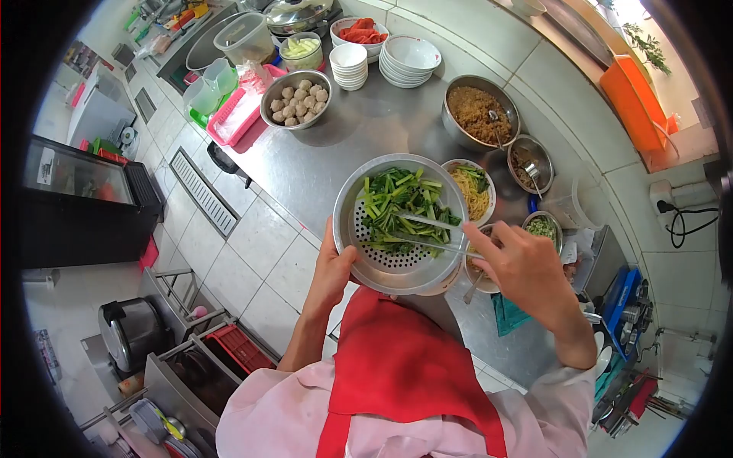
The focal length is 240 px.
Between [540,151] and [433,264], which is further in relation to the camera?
[540,151]

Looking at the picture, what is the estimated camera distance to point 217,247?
4.783 ft

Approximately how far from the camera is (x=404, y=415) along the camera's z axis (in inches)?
7.22

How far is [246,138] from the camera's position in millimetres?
572

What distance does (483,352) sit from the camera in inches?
22.37

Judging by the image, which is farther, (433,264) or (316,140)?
(316,140)

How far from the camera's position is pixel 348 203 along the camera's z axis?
0.365 m

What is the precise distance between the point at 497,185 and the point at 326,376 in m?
0.680

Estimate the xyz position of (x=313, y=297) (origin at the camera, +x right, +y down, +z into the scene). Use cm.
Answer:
(-9.4, 9.3, 31.5)

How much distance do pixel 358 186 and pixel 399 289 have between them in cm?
17.7

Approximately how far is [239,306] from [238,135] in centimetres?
137.7

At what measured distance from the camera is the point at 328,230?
34.6 centimetres

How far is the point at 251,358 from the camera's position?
1.133 meters

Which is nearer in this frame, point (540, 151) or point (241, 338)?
point (540, 151)

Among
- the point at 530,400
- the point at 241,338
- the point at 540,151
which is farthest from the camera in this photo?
the point at 241,338

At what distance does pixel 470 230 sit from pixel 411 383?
0.634 ft

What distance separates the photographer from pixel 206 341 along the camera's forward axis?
96.5cm

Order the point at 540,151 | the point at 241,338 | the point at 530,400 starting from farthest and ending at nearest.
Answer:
the point at 241,338
the point at 540,151
the point at 530,400

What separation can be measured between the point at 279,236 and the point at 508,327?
4.573 ft

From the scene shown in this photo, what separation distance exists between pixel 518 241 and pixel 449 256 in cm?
20.7

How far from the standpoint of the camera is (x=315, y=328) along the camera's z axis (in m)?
0.325

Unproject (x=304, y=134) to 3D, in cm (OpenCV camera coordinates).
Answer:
(-20.4, -26.2, 57.5)

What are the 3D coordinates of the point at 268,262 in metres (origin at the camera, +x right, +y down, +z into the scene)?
(-0.745, 0.206, 1.442)
